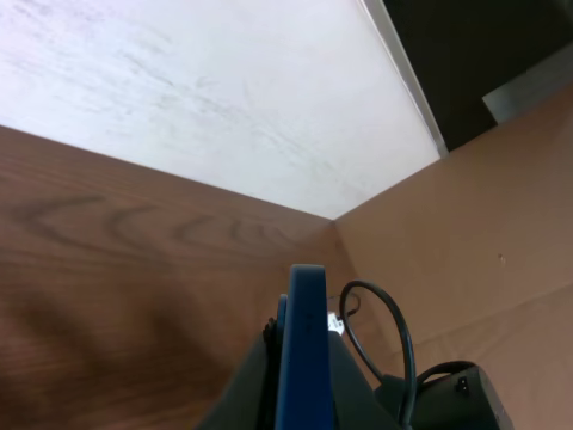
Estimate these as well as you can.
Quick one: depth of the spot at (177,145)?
0.543 metres
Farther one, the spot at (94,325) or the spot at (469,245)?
the spot at (469,245)
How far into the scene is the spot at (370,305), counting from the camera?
1.074 metres
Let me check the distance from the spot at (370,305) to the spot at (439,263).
0.222 metres
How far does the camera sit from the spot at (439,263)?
0.989 metres
